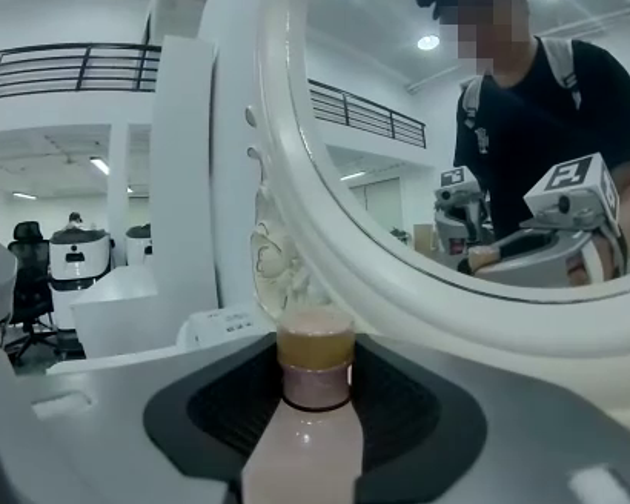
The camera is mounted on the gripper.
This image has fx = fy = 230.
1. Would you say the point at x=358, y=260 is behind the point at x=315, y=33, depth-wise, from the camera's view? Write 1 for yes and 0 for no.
0
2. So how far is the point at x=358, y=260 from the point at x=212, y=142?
Approx. 959 mm.
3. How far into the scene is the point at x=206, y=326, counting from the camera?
Approx. 309 mm.
